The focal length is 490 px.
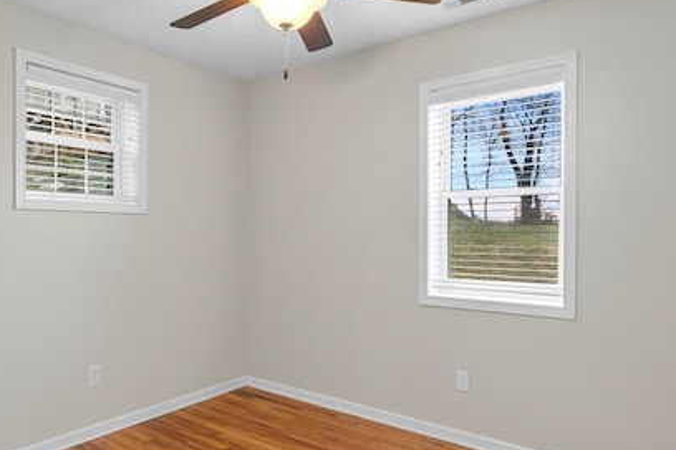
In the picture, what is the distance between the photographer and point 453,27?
130 inches

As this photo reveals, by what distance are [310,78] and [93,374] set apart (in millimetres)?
2726

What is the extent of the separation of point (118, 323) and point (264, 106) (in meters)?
2.17

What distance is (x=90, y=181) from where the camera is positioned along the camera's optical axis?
10.2 feet

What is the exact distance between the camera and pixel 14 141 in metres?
2.67

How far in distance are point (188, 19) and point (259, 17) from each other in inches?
31.9

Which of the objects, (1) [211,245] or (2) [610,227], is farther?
(1) [211,245]

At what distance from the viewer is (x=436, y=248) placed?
3407mm

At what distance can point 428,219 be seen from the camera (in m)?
3.39

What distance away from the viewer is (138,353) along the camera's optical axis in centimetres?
336

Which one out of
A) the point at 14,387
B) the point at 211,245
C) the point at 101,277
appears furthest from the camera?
the point at 211,245

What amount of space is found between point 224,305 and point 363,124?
1891 millimetres

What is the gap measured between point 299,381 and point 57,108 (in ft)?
8.81

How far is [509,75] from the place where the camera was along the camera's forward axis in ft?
10.2

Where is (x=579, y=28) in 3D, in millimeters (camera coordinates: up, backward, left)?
(1079, -2907, -1307)

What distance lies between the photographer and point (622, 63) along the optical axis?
2790mm

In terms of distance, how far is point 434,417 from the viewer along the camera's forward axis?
3300mm

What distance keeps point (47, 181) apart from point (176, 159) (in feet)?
3.31

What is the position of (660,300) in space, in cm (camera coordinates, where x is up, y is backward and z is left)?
(-39, -268, -161)

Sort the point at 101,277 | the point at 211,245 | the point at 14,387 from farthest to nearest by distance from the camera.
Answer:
the point at 211,245, the point at 101,277, the point at 14,387

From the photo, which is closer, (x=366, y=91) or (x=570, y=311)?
(x=570, y=311)

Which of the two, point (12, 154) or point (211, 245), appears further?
point (211, 245)

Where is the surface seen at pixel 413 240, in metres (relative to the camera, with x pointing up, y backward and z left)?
(-0.11, -3.43, -0.50)
